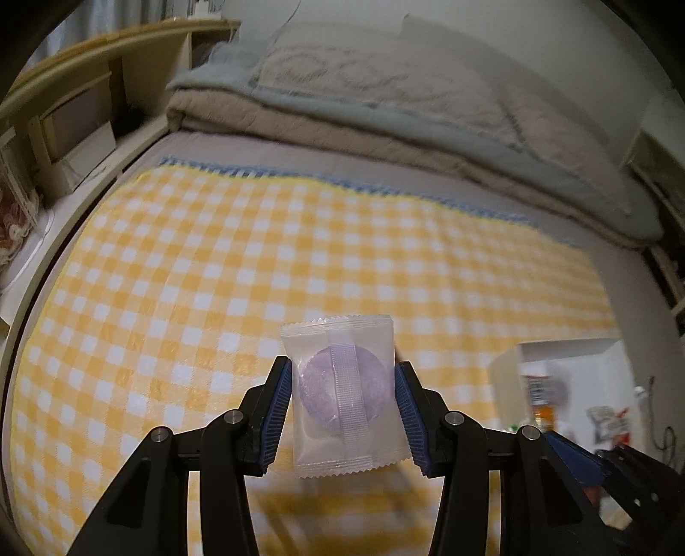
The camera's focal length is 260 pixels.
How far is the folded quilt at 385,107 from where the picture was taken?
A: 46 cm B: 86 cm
A: 46 cm

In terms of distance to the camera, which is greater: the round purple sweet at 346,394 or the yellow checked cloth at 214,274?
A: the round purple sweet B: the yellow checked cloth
B: the yellow checked cloth

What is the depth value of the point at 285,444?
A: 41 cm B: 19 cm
B: 19 cm

